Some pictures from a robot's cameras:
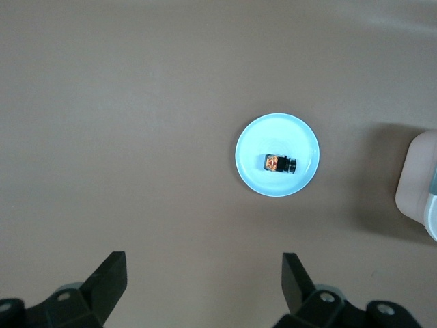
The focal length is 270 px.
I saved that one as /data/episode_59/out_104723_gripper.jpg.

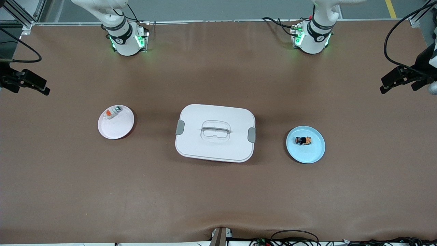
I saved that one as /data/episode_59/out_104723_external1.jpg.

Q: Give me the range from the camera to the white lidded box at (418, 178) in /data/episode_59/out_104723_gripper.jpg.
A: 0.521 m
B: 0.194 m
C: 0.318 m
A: A
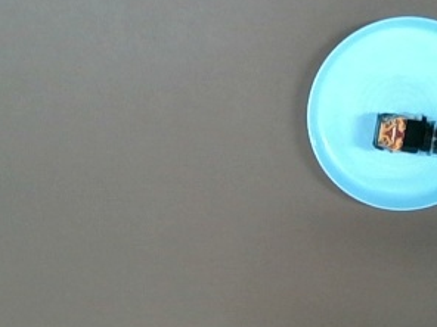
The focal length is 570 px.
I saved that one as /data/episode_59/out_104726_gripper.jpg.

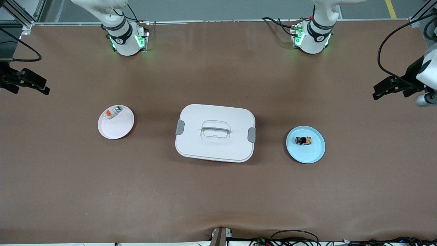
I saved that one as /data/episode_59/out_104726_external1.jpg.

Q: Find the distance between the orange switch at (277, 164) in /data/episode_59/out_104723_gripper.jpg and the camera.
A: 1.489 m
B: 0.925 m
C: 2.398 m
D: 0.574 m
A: D
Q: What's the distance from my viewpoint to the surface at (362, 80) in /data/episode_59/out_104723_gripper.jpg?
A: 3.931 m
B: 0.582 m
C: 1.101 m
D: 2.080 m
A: B
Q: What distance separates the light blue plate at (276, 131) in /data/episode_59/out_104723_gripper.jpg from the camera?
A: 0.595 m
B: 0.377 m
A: A
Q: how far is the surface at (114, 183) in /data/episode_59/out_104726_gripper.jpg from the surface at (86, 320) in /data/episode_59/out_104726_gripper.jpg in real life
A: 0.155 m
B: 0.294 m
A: A
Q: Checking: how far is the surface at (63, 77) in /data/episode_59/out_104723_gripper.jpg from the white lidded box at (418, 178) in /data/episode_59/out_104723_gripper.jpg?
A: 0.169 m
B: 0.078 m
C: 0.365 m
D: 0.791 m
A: D
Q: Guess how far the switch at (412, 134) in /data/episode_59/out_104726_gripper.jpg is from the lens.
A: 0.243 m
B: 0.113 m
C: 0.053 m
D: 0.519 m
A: D
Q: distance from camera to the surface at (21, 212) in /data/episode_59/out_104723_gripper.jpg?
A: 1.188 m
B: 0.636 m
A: B
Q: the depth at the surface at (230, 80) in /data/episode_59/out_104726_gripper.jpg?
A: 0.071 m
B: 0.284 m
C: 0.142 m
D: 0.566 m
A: D
